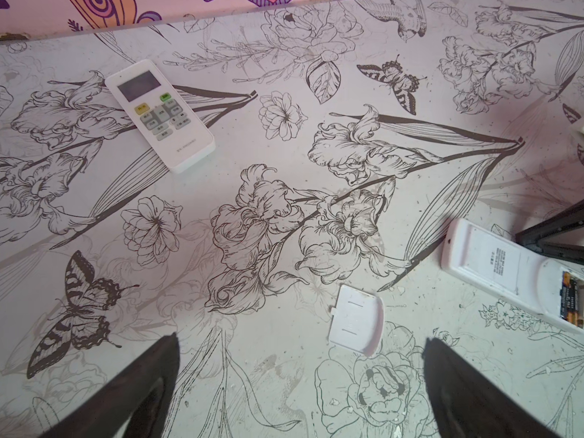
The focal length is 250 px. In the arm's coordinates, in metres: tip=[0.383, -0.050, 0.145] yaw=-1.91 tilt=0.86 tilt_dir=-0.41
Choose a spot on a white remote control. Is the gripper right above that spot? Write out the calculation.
White remote control: at (178, 136)
Where the gripper would land: (284, 335)
Gap right in the image ≈ -0.109 m
Gap up in the image ≈ 0.171 m
Image right, in the arm's axes = (cos(yaw), sin(yaw)) = (cos(-1.91), sin(-1.91)) = (-0.333, -0.943)
Image up, in the arm's axes = (-sin(yaw), cos(yaw)) = (0.943, -0.333)
Move = gap right × image right + gap up × image up = -0.109 × (-0.333, -0.943) + 0.171 × (0.943, -0.333) = (0.198, 0.046) m
Goal = tip + move = (0.383, -0.050) + (0.198, 0.046) = (0.581, -0.004) m
Distance to move = √(0.198² + 0.046²) = 0.203 m
Lined up (within 0.02 m)? 0.203 ≥ 0.02, so no
